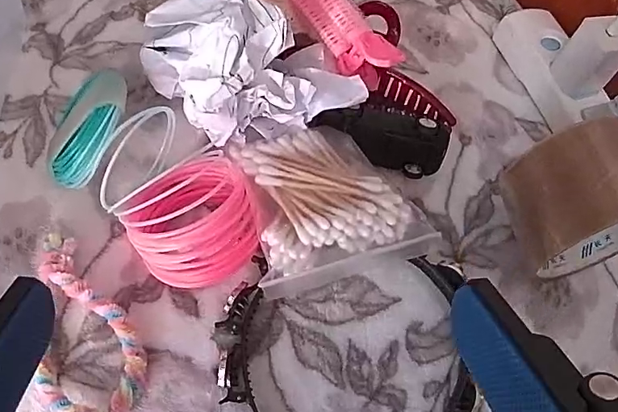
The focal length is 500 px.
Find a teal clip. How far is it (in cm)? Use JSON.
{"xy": [87, 131], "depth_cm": 22.7}
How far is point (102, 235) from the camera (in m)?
0.24
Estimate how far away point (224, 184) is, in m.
0.23
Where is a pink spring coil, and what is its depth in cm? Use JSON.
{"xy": [196, 227], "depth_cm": 20.6}
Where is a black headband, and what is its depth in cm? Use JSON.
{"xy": [232, 340], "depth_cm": 21.8}
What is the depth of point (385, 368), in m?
0.21
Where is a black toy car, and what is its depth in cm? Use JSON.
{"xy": [402, 143], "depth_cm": 26.0}
